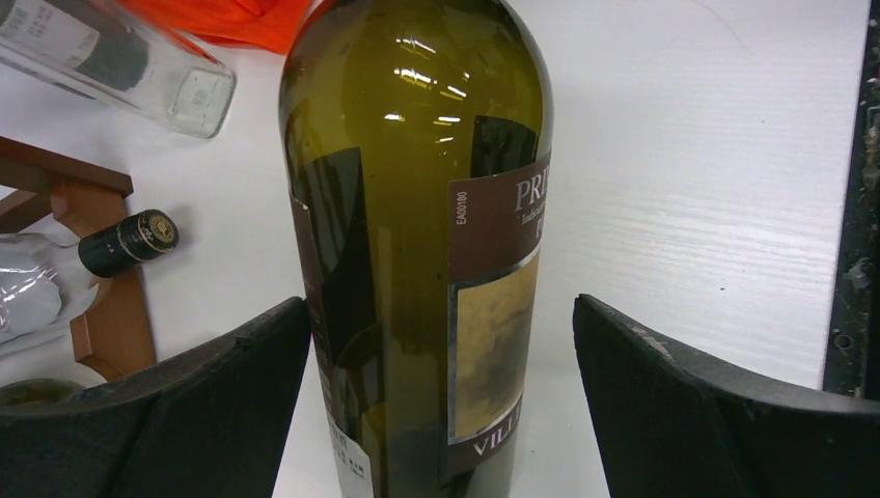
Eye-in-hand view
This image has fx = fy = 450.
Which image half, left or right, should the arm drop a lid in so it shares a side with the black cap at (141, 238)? left
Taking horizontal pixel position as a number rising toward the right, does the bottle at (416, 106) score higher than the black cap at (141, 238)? yes
